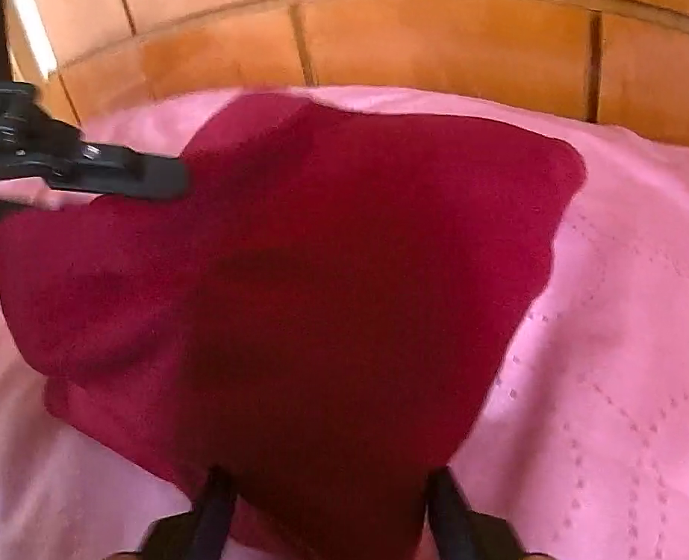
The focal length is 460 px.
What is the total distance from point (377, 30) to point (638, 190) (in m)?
0.385

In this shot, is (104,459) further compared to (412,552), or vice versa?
(104,459)

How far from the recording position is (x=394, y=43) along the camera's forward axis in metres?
0.530

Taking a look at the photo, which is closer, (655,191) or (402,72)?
(655,191)

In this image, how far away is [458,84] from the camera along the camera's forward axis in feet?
1.706

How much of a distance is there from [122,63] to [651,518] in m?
1.031

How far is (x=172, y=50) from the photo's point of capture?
2.331 ft

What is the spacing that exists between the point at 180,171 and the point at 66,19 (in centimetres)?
101.3

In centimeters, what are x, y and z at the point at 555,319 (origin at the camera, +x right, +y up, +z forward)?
(10.2, -1.6, 20.4)

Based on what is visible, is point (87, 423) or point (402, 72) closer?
point (87, 423)

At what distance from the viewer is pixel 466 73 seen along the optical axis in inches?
19.92

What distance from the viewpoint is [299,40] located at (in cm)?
59.3

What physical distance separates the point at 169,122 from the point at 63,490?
53.9cm

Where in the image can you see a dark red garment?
(327, 283)

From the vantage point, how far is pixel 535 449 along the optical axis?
0.155 metres

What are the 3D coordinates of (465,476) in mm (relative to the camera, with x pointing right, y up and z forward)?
(45, -70, 152)

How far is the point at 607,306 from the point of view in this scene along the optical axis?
20.4cm

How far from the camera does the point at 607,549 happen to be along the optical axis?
11.8 centimetres
